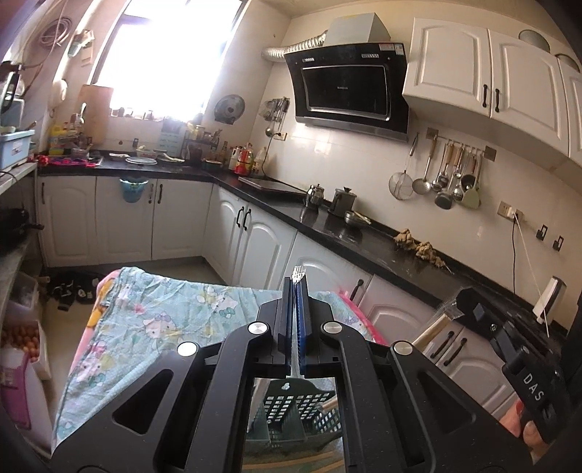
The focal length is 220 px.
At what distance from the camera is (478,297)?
0.11 metres

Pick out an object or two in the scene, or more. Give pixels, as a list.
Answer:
- fork [297, 271]

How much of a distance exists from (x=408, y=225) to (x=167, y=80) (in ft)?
6.92

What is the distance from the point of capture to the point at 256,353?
70 mm

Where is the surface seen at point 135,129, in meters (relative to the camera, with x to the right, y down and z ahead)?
(-1.228, -0.811, 1.331)

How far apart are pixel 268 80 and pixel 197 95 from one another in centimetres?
75.6

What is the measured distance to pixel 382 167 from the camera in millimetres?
1231

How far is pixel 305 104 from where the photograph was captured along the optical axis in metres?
1.47

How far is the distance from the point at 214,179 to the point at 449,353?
1.59 meters

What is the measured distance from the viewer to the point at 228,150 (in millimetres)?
1899

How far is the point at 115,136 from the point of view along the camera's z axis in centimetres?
123.0

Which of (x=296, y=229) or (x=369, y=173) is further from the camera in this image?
(x=369, y=173)

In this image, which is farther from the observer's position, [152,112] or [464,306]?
[152,112]

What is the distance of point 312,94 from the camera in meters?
1.36

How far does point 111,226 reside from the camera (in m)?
1.05

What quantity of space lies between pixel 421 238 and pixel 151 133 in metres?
2.06

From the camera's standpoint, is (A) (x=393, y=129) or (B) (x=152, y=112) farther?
(B) (x=152, y=112)

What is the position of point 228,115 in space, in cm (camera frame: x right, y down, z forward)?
(-57.2, -106.7, 180.5)
